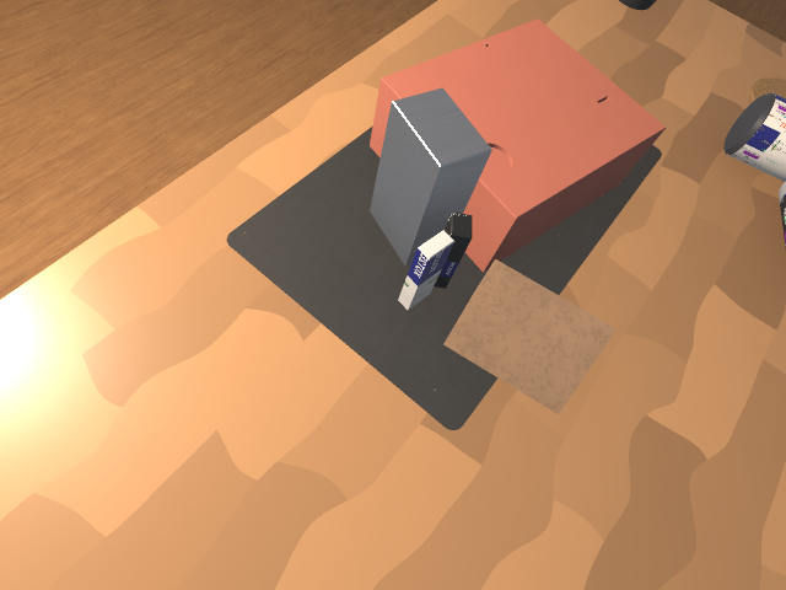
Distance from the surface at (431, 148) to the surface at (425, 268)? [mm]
76
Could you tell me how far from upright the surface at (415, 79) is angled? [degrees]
90
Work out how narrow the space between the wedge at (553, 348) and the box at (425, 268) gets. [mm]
29
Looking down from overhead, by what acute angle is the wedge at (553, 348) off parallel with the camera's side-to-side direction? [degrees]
31
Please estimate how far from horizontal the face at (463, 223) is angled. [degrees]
0
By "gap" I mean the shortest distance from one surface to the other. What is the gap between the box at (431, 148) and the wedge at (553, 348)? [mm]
43
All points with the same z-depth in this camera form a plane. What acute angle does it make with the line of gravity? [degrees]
60
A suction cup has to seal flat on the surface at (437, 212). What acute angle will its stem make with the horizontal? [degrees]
0
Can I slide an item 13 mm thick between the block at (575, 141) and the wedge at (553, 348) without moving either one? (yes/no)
Yes
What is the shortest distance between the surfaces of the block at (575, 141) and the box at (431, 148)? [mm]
4
